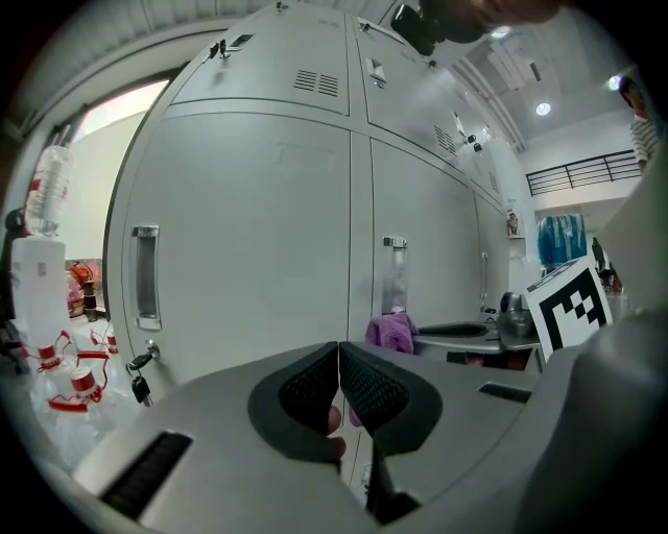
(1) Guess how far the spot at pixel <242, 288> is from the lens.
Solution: 5.2 inches
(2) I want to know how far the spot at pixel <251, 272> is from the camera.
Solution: 5.3 inches
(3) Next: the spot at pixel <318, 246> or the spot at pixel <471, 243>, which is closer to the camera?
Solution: the spot at pixel <318, 246>
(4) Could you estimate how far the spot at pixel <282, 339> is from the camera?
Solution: 5.6 inches
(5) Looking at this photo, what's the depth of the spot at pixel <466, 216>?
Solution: 9.9 inches
